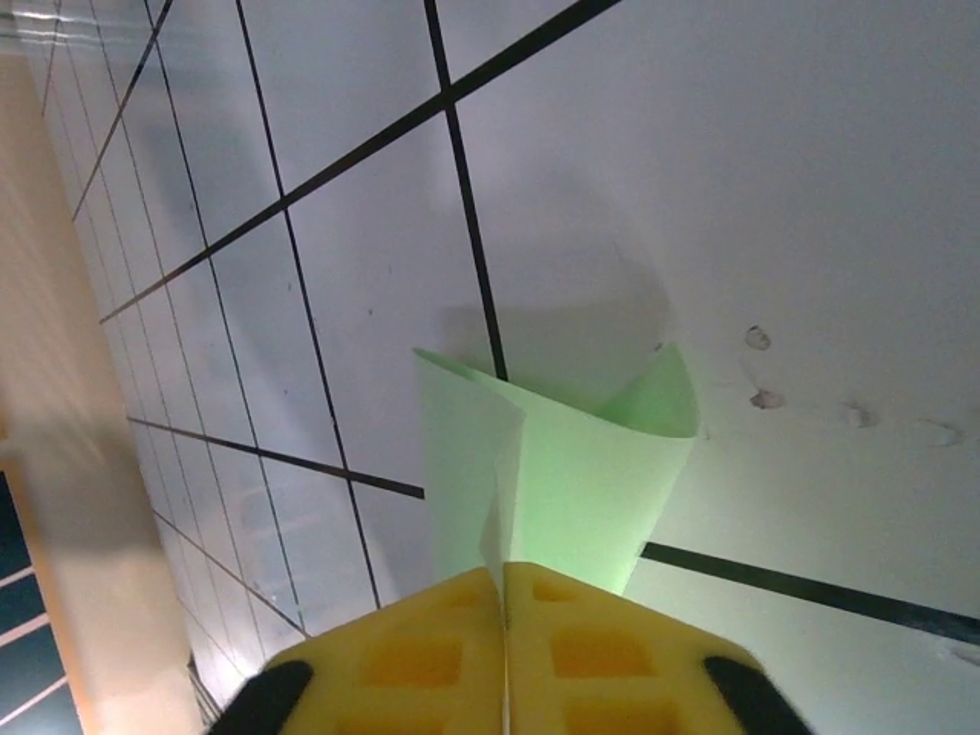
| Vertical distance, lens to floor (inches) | 4 |
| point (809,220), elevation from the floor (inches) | 0 |
